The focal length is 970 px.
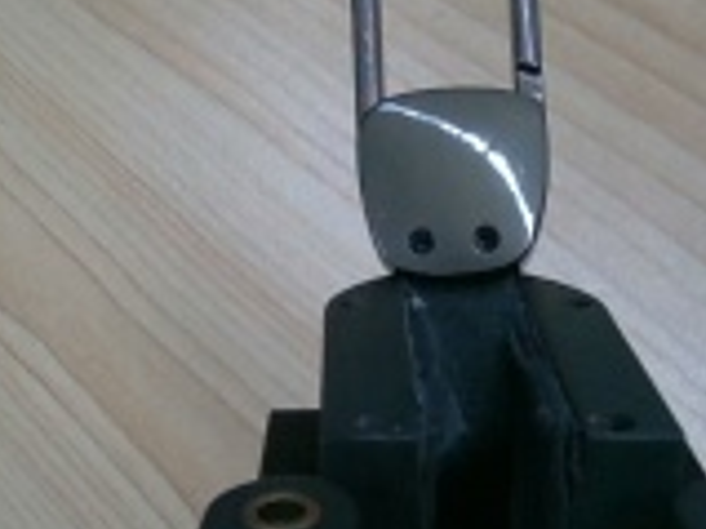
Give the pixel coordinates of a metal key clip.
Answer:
[450,104]

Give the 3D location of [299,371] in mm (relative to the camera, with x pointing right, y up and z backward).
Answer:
(-10, -21, -192)

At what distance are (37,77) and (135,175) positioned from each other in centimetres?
4.0

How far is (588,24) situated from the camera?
8.51 inches

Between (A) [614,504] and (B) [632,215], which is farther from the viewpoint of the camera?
(B) [632,215]

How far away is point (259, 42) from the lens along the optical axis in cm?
22.9

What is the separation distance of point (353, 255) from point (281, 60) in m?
0.054

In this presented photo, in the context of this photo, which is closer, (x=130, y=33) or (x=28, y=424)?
(x=28, y=424)

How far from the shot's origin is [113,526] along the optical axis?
18.5cm

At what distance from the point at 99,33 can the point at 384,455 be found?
0.620 feet

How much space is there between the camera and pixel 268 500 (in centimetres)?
7.2

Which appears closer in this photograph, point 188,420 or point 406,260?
point 406,260

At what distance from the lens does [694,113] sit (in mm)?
203

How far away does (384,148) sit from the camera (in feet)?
0.317

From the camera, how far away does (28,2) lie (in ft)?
0.809

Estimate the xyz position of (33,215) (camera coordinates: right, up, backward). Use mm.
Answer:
(-72, 11, -219)

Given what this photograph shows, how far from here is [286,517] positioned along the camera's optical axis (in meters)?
0.072

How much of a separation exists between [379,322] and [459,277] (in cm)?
1.1
